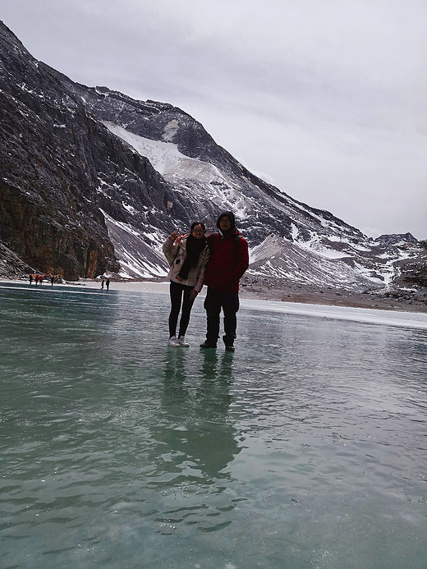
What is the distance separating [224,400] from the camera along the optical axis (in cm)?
422

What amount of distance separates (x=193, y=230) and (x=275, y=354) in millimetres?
2811

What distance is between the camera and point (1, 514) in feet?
6.29

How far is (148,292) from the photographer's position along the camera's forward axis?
56.7 meters

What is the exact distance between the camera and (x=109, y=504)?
206 cm

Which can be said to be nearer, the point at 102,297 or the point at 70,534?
the point at 70,534

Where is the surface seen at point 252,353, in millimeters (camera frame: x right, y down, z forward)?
(728, 1288, 7887)

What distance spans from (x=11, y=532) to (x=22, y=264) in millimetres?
60092

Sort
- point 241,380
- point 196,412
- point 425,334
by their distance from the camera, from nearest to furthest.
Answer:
point 196,412
point 241,380
point 425,334

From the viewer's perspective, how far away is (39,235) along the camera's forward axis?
65938 millimetres

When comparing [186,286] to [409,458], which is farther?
[186,286]

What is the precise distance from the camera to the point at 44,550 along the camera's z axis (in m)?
1.70

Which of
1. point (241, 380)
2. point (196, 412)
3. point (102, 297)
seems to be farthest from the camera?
point (102, 297)

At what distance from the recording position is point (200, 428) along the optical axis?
3.27m

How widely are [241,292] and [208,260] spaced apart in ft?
235

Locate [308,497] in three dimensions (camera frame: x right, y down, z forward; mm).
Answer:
(518, 1166, 2307)

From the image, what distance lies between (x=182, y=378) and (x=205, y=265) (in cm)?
308

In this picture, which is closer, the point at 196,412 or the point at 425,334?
the point at 196,412

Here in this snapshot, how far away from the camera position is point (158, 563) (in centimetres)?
168

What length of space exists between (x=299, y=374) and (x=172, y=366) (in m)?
1.80

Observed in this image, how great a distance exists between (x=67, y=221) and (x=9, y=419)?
253 ft

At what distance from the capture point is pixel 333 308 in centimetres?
5056

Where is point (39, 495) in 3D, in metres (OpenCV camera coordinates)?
(-0.86, 1.05, 2.09)
